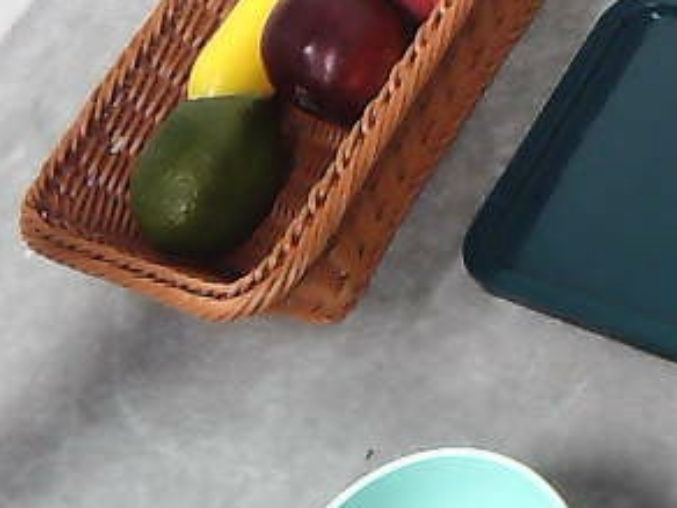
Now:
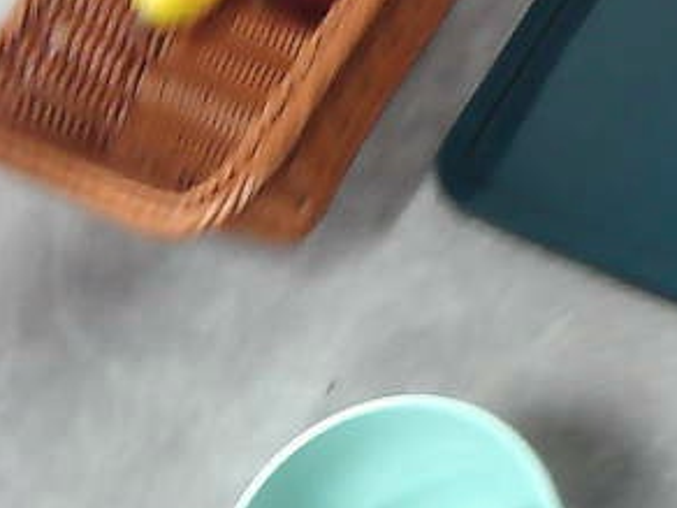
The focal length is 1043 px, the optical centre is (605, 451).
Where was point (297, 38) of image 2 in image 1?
[337, 135]
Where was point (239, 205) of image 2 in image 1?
[285, 290]
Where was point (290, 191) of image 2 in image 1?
[331, 275]
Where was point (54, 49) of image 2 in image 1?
[115, 154]
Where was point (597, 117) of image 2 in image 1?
[611, 197]
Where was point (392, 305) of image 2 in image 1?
[425, 376]
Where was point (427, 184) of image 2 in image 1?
[456, 264]
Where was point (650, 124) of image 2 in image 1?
[660, 201]
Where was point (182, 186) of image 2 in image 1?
[231, 275]
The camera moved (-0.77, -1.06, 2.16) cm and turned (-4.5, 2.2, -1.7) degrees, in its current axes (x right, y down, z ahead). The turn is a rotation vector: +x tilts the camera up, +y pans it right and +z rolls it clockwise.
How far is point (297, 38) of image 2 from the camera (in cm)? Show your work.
Same point in image 1: (337, 135)
Lens distortion: small
Corrected for the turn = (337, 135) rotated by (4.5, -2.2, 1.7) degrees = (297, 30)
Parallax in y = 30 - 38 = -8 px, too small to triangulate
Depth by eye: about 47.2 cm
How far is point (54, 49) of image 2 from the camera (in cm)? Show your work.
Same point in image 1: (115, 154)
Lens distortion: small
Corrected for the turn = (115, 154) rotated by (4.5, -2.2, 1.7) degrees = (62, 41)
Parallax in x = 62 - 54 = 8 px, too small to triangulate
Depth by eye: about 47.9 cm
